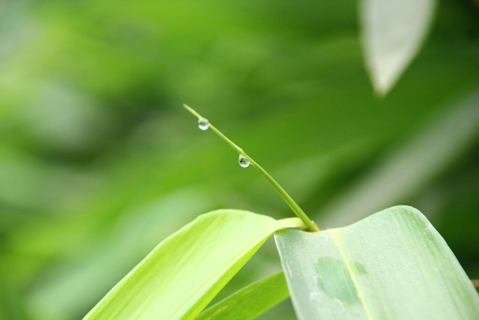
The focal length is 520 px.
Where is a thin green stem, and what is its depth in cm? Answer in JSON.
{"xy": [267, 176], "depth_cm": 11.9}
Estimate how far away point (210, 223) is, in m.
0.12
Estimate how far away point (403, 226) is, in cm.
11.5
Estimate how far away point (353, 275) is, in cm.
11.0
